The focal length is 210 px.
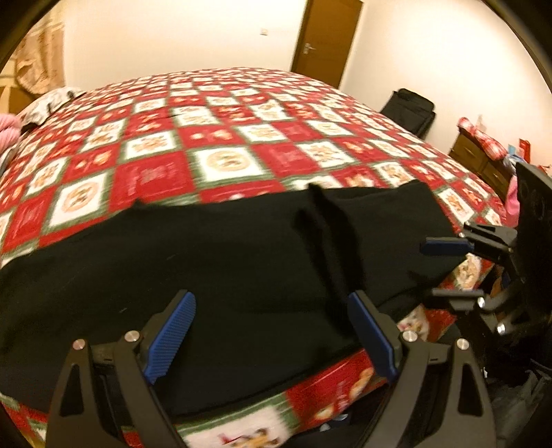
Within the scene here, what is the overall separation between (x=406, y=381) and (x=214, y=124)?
0.41 meters

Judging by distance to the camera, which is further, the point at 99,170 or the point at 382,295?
the point at 99,170

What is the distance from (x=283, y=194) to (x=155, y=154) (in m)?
0.18

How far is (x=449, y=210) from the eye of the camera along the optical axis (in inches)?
10.28

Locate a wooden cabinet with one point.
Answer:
[479,161]

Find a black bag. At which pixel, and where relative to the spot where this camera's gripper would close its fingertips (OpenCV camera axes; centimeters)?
[410, 110], offset (154.4, -140.5, 149.5)

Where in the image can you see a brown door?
(324, 37)

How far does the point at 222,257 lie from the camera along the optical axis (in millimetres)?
146

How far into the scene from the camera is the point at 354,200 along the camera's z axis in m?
0.22

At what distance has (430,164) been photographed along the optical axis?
36.8 cm

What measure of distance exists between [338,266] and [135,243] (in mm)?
160

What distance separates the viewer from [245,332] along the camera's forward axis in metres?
0.13

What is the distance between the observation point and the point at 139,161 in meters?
0.22

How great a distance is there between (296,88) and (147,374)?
1.01 metres

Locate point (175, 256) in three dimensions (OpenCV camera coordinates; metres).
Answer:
(-0.065, 0.014, 0.134)

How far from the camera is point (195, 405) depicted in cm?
9.7

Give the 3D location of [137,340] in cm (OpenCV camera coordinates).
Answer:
(-5.2, 4.2, 6.4)

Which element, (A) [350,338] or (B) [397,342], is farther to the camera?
(A) [350,338]

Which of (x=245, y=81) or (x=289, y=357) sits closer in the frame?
(x=289, y=357)

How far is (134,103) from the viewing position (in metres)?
0.40
